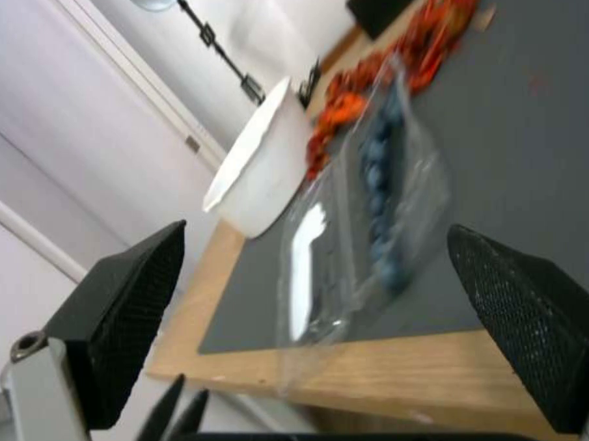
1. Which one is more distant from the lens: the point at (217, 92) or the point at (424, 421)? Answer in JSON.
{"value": "point at (217, 92)"}
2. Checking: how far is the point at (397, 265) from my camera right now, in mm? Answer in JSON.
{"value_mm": 255}
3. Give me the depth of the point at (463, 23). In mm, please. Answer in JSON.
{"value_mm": 399}
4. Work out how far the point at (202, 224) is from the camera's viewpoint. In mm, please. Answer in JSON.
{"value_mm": 1044}
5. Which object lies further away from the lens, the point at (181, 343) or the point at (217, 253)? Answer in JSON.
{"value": "point at (217, 253)"}
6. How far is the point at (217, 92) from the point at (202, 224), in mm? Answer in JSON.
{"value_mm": 335}
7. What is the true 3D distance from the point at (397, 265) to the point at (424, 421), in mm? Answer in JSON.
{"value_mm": 93}
